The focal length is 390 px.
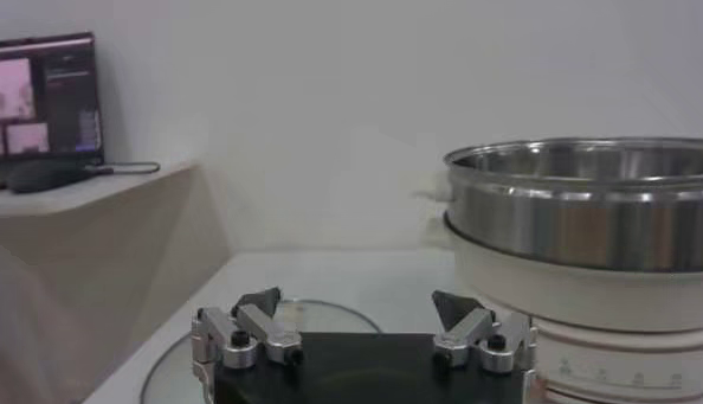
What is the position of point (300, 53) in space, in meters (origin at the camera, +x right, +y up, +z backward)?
(-0.096, 0.274, -0.720)

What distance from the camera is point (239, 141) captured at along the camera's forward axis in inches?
30.53

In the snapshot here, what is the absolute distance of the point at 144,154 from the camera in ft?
2.649

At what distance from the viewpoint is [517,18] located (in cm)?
65.7

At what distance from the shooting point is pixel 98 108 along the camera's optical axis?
76.7 cm

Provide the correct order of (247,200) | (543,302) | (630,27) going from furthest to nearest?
(247,200) → (630,27) → (543,302)

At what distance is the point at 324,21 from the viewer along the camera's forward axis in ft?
2.299

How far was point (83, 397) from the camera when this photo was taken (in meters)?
1.001

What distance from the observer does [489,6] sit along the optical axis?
659 millimetres

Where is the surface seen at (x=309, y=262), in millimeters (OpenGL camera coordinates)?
(-82, -117, -757)

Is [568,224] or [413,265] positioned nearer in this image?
[568,224]

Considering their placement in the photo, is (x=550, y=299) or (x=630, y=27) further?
(x=630, y=27)

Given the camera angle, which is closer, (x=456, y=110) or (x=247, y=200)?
(x=456, y=110)

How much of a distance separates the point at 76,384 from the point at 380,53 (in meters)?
1.109

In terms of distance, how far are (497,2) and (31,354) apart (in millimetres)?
1339

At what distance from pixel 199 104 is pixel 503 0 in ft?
1.929

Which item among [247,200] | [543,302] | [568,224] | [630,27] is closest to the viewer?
[568,224]

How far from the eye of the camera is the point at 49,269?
0.906m

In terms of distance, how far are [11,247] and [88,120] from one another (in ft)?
1.359

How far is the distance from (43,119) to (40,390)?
73.6cm

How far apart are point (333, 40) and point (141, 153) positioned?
18.23 inches

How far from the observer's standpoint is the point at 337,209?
2.580ft

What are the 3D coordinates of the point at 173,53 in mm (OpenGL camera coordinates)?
(-348, 289, -748)
